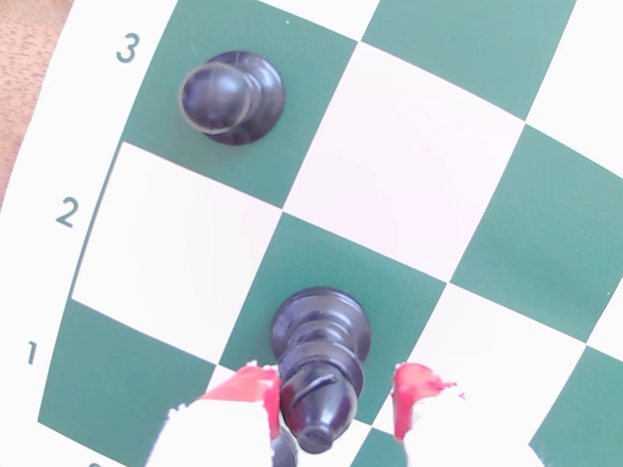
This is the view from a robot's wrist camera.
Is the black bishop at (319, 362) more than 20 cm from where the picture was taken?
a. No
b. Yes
a
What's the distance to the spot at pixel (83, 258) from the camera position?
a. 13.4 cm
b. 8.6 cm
a
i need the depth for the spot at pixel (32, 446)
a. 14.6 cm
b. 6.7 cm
a
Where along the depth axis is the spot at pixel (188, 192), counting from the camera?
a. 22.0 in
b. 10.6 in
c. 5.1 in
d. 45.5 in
c
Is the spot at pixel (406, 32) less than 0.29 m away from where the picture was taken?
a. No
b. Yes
b
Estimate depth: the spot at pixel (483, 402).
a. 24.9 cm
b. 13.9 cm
b
